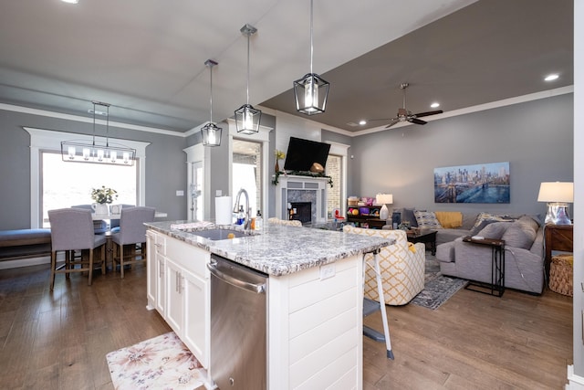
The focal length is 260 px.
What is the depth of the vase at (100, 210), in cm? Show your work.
Opposite edges: (92, 209), (109, 209)
Physical size ≈ 25.3 cm
Size in pixels = 109 - 92 = 17 px
Distance from the camera = focal length · physical size / size in pixels = 260 · 25.3 / 17 = 386.9 cm
